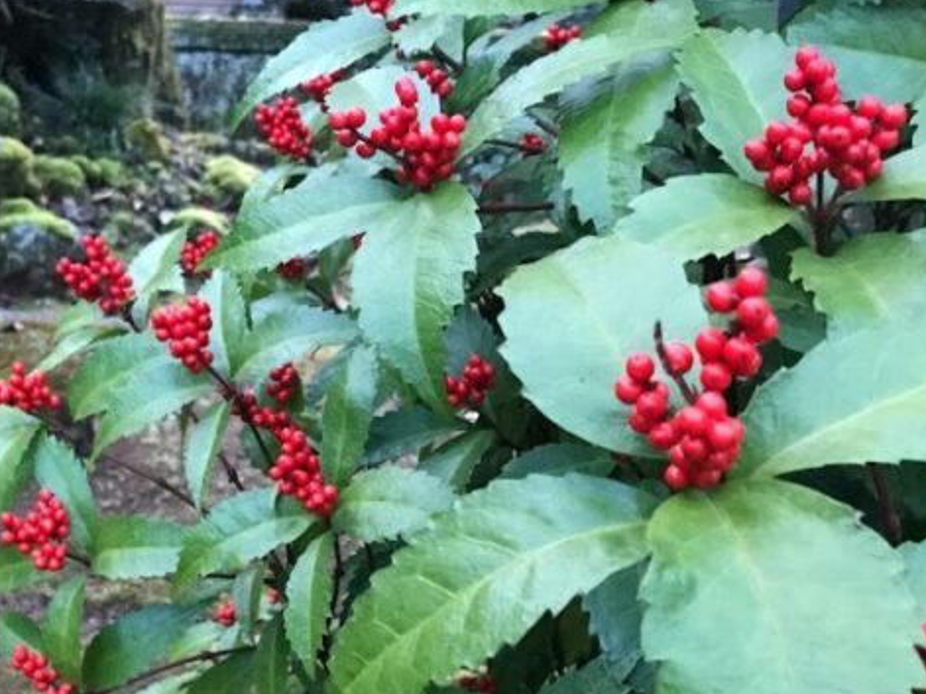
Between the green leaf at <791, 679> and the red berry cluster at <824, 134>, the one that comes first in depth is the green leaf.
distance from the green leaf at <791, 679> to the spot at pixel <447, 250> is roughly 23.4 centimeters
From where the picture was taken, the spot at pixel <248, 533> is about 78.9 centimeters away.
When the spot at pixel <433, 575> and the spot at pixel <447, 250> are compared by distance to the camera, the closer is the spot at pixel <433, 575>.
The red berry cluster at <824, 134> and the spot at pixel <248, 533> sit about 29.0 centimeters from each other.
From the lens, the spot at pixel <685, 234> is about 62.5 centimeters away.
